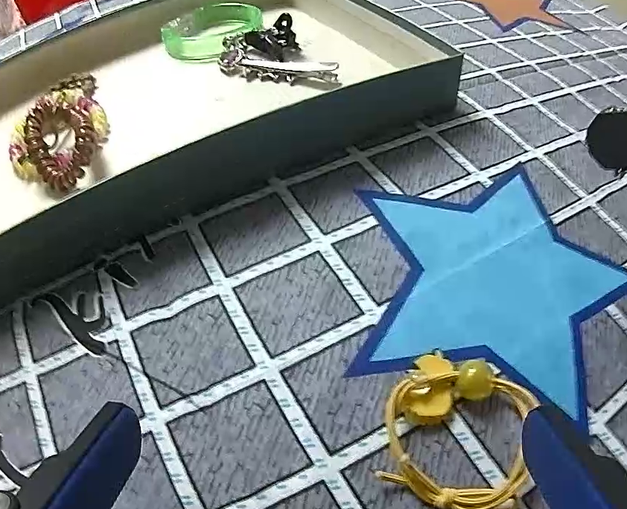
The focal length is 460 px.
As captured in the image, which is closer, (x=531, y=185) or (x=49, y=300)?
(x=49, y=300)

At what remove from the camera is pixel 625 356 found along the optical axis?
0.146 m

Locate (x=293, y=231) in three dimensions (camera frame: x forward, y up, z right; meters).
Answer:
(0.190, 0.010, -0.008)

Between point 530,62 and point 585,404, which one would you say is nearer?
point 585,404

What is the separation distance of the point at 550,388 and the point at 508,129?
152mm

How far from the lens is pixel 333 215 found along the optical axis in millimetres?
195

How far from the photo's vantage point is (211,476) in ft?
0.421

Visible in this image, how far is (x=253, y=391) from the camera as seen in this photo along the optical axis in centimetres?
14.7

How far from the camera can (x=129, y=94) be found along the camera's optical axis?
264 mm

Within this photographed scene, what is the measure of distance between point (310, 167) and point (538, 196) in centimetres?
11.1

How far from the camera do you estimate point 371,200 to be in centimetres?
20.0

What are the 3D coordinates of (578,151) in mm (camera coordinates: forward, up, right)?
(224, 60, 149)

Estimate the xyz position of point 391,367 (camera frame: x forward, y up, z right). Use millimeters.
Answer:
(151, -38, 26)

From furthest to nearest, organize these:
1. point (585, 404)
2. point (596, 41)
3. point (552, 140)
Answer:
point (596, 41) → point (552, 140) → point (585, 404)

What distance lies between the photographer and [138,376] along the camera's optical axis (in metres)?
0.150

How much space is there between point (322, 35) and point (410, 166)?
154 millimetres

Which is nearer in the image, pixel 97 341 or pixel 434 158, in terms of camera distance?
pixel 97 341

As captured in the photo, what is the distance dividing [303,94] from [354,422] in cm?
18.2

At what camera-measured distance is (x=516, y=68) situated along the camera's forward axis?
11.10 inches

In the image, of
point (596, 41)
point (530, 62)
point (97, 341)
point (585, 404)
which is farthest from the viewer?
point (596, 41)

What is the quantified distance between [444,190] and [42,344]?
18.6 cm

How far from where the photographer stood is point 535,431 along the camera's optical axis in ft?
0.319

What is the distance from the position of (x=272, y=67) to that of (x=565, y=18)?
1.028 ft
